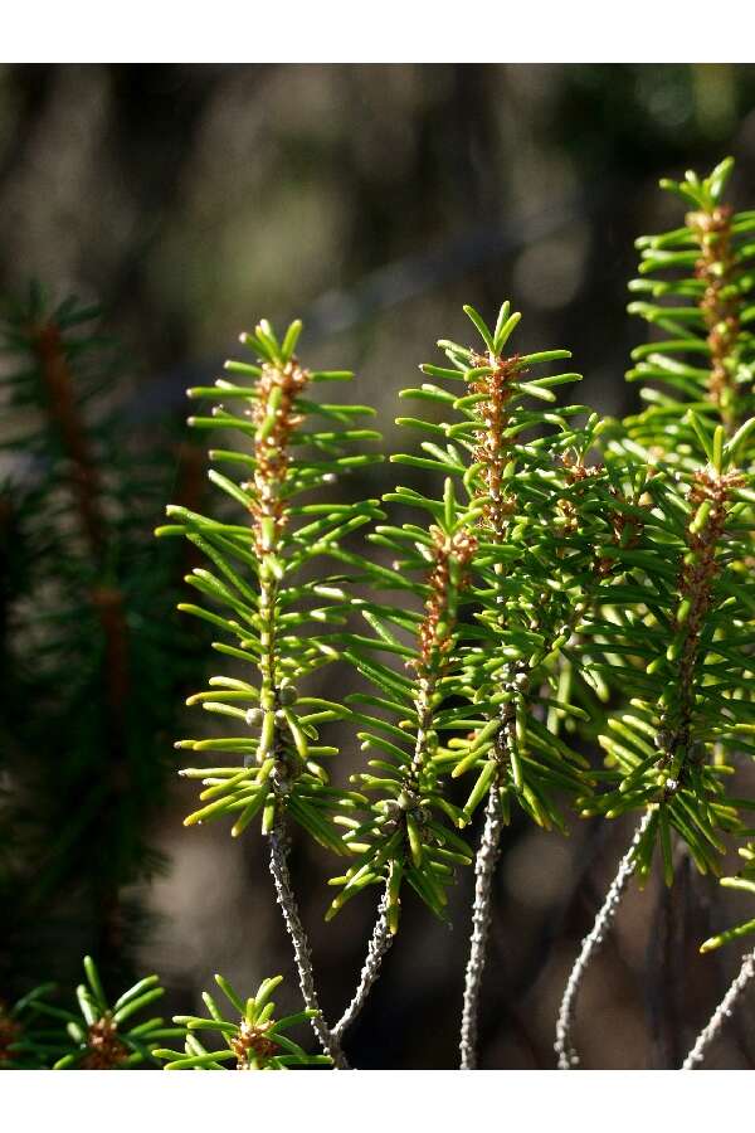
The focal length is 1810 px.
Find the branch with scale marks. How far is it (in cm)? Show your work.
Position in the image: (593, 946)
Edge pixels: (560, 1069), (648, 810)
Apparent size = sqrt((648 - 560)^2 + (1069 - 810)^2) = 274 px
Physical size ≈ 3.0 cm
Distance from the camera = focal length * physical size / apparent size = 1810 * 3.0 / 274 = 19.8 cm
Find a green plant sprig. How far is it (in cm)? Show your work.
Position in the image: (274, 588)
Edge pixels: (267, 830), (293, 324)
Apparent size = sqrt((293 - 267)^2 + (830 - 324)^2) = 507 px
Physical size ≈ 5.2 cm
Distance from the camera = focal length * physical size / apparent size = 1810 * 5.2 / 507 = 18.6 cm
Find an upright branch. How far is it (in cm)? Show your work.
Position in the image: (512, 598)
Edge pixels: (475, 1064), (506, 302)
Apparent size = sqrt((506 - 475)^2 + (1064 - 302)^2) = 763 px
Physical size ≈ 8.1 cm
Distance from the camera = focal length * physical size / apparent size = 1810 * 8.1 / 763 = 19.2 cm
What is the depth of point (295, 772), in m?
0.187
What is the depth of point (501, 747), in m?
0.194
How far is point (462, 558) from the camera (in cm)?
18.1
